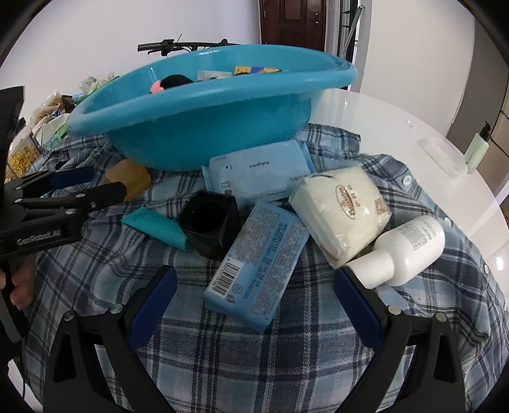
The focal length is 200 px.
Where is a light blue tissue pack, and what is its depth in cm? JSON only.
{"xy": [254, 264], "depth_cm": 11.1}
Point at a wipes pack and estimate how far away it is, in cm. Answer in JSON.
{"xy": [261, 168], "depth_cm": 14.1}
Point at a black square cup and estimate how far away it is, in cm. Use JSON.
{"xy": [210, 222], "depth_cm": 12.5}
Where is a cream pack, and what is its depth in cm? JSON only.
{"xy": [344, 206], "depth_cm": 11.8}
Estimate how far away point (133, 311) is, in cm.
6.2
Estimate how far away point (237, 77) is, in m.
0.083
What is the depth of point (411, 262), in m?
0.090
